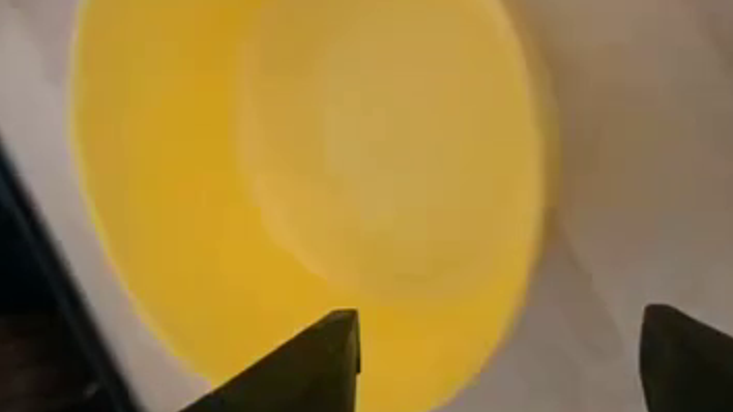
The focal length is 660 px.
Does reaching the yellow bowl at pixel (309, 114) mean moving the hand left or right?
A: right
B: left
B: left
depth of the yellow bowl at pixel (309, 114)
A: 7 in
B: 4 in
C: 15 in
A: 7 in
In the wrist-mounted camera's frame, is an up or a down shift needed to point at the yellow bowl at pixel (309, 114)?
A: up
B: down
A: up
